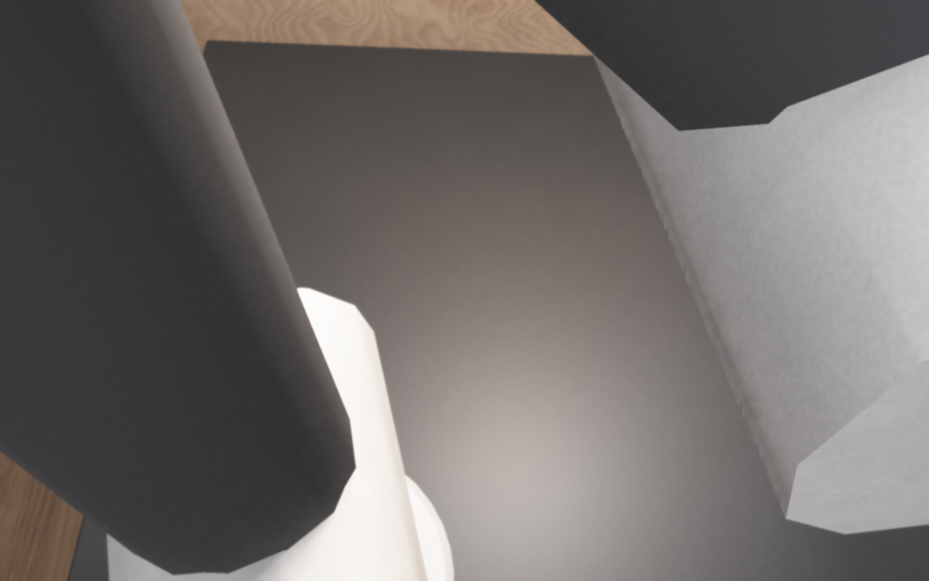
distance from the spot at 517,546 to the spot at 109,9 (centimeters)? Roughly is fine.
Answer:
~42 cm
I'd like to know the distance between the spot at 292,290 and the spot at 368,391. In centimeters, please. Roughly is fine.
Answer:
~11 cm
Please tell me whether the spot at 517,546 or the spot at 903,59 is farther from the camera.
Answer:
the spot at 517,546
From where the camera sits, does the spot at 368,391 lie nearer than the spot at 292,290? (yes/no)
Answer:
no
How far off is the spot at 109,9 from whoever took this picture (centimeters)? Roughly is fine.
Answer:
~14 cm
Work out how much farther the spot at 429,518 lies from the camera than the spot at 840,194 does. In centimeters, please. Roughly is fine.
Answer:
~38 cm
